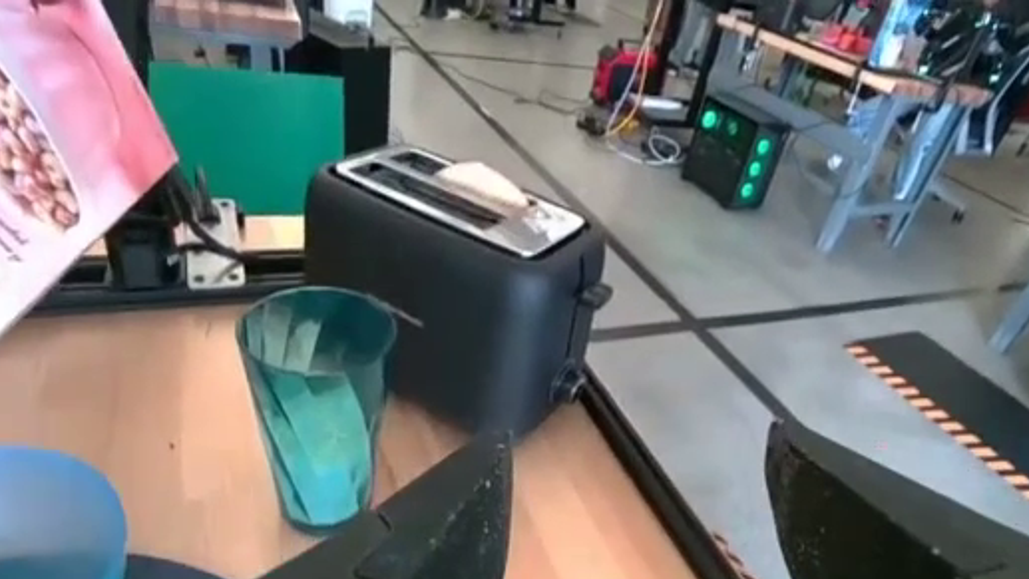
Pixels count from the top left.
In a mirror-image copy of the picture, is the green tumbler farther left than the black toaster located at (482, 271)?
No.
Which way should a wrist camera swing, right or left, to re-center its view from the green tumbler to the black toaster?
Right.
